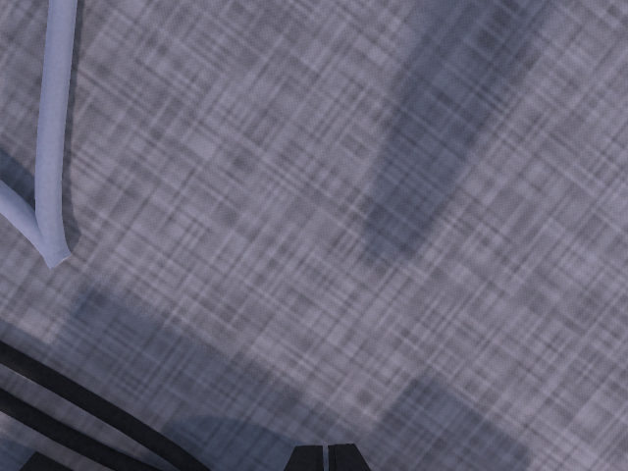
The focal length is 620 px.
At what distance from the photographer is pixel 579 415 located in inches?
5.22

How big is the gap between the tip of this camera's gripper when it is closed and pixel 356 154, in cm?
5.9

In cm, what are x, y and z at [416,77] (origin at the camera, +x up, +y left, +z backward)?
(3.1, -2.0, -12.1)

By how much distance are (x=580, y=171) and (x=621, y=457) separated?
0.205 ft

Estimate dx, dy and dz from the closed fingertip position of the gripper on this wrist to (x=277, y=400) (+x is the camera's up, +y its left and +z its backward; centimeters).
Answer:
(0.5, 1.0, -2.6)

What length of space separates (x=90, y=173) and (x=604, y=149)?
0.10 m

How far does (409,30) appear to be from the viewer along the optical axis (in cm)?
12.0

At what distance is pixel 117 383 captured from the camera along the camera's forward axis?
13.0 cm

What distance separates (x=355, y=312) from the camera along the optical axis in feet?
0.42

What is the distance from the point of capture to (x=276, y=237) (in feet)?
0.41

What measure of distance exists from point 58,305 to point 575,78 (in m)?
0.11

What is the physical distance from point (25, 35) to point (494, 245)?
0.10 m

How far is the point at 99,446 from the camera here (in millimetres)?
129

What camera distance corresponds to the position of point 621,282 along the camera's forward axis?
12.8 centimetres

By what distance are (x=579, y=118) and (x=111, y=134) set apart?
0.302ft

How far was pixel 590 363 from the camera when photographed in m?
0.13

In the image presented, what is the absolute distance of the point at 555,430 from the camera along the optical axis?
5.24 inches

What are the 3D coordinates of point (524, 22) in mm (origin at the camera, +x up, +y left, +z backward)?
(41, -40, -120)

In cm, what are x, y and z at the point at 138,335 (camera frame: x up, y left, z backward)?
(-2.0, 3.6, -12.9)

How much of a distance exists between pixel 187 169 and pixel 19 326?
0.05 metres
